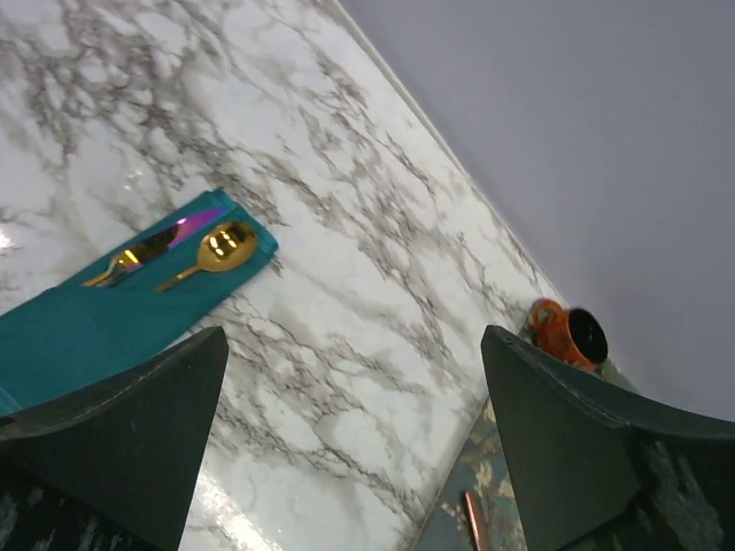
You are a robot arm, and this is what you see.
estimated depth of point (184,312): 36.3 cm
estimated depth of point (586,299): 63.6 cm
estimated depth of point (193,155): 43.9 cm
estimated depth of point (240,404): 37.8 cm
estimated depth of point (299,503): 37.3 cm
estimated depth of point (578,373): 10.2 cm
